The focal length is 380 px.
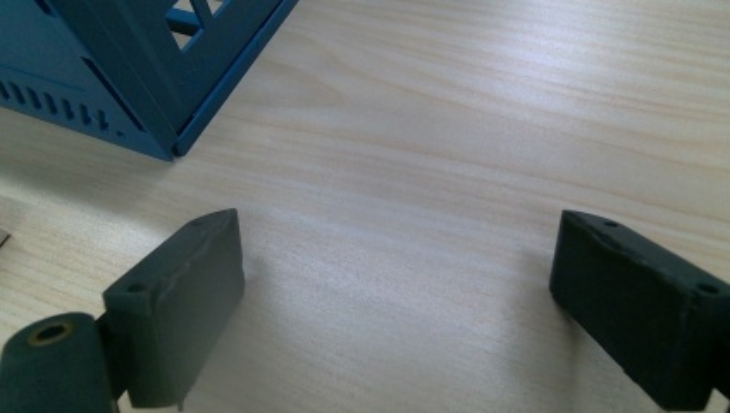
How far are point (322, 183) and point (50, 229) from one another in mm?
79

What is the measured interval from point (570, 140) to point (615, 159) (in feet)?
0.048

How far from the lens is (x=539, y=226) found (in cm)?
10.8

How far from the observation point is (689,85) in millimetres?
135

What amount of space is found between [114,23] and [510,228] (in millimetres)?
112

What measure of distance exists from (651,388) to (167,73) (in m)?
0.131

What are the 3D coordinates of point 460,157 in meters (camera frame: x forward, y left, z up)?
(0.119, -0.031, 0.015)

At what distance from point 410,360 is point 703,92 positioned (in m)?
0.142

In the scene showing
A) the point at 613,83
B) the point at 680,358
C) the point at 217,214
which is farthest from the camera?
the point at 613,83

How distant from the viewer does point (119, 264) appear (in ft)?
0.336

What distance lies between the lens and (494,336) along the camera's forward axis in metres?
0.094

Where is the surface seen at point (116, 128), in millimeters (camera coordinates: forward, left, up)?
(109, 73, 23)

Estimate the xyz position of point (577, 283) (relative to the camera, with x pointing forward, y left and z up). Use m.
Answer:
(0.080, -0.046, -0.017)

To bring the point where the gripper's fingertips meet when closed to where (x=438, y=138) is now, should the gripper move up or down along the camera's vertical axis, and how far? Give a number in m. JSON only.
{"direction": "up", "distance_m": 0.029}

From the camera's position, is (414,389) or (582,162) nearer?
(414,389)

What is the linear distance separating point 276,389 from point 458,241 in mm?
61

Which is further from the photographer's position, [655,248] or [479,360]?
[479,360]

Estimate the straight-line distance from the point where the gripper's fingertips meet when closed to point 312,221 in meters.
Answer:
0.024

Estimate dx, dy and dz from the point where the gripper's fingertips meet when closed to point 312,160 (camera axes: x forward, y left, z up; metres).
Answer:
(0.006, 0.025, 0.021)

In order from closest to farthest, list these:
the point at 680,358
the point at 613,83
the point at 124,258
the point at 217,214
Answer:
the point at 680,358 < the point at 217,214 < the point at 124,258 < the point at 613,83

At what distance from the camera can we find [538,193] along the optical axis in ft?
0.372

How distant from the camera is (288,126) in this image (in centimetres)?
12.5

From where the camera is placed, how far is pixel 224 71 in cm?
12.9

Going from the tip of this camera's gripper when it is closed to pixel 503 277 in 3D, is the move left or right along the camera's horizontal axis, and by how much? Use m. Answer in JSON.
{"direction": "right", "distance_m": 0.029}

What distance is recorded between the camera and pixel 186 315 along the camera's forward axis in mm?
64

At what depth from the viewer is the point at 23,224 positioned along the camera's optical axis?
4.24 inches

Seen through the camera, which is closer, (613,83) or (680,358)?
(680,358)
